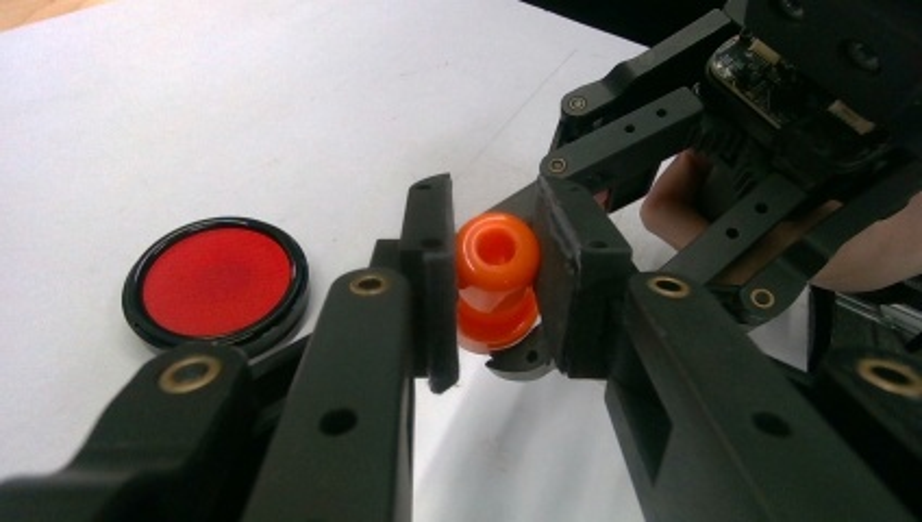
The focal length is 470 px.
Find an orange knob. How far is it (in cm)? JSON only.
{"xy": [494, 242], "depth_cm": 10.3}
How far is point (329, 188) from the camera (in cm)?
25.1
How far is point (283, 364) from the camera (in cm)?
7.4
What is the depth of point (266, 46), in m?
0.33
